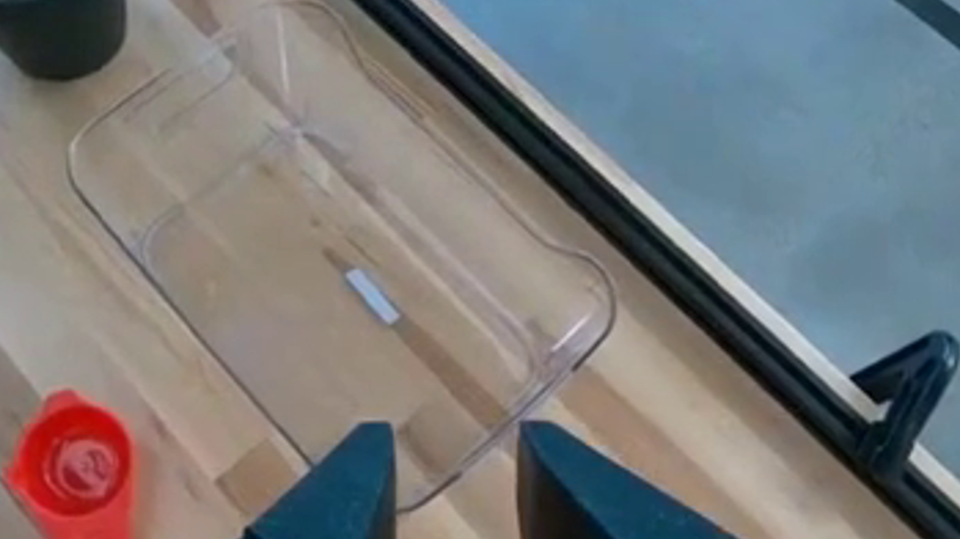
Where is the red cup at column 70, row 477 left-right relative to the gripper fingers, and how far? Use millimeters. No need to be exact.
Just about 179 millimeters to the left.
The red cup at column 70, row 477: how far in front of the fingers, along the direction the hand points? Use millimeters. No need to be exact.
Approx. 321 millimeters.
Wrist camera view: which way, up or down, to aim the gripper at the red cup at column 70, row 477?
Head down to aim at the red cup at column 70, row 477.
